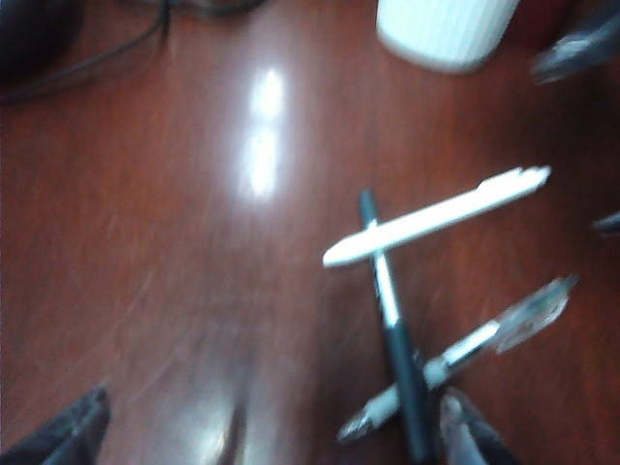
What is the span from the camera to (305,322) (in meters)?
0.219

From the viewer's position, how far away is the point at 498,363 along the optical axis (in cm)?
21.1

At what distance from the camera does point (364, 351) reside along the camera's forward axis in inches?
8.39

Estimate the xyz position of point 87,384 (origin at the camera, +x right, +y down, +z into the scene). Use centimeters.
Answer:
(-10.8, 7.0, 20.6)

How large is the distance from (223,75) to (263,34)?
0.045 meters

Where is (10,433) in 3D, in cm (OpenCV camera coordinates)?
(-13.9, 9.0, 19.7)

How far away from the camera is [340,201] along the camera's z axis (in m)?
0.249

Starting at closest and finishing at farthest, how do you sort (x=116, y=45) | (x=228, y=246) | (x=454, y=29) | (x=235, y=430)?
(x=235, y=430), (x=228, y=246), (x=454, y=29), (x=116, y=45)

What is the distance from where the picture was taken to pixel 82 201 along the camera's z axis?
24.7 centimetres

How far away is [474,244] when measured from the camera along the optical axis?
238mm

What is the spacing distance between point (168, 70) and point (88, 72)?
0.051 m

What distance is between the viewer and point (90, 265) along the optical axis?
231 mm

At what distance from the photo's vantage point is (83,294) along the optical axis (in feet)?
0.737

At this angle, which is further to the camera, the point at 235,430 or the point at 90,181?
the point at 90,181

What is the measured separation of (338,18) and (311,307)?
21.0 cm

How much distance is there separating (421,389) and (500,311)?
0.064 meters

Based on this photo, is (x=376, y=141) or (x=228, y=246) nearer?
(x=228, y=246)

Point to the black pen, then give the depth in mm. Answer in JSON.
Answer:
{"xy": [392, 330], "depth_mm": 202}
